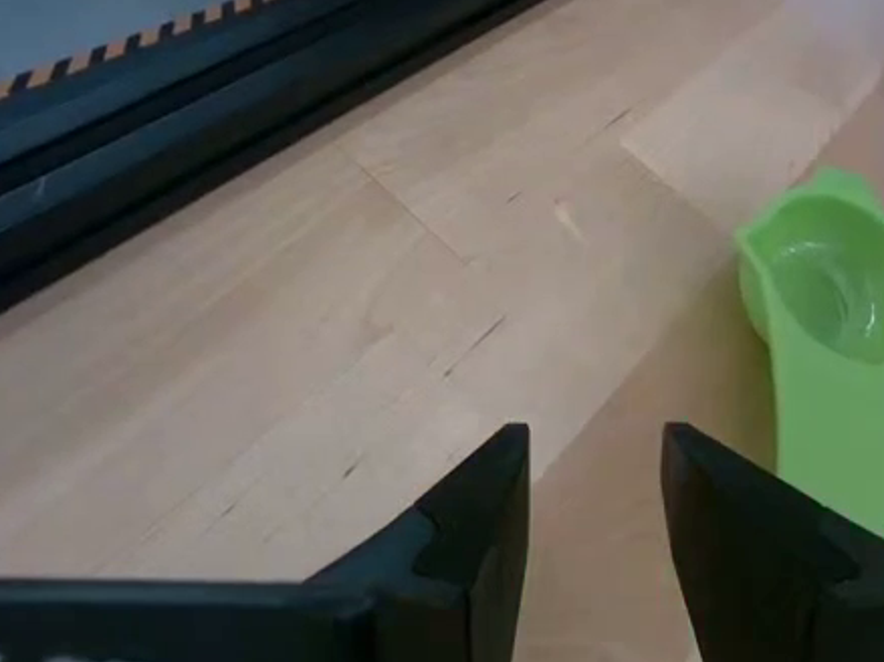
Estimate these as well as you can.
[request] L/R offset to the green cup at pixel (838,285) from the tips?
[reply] 7.5 cm to the right.
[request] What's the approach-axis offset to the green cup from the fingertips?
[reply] 7.9 cm.
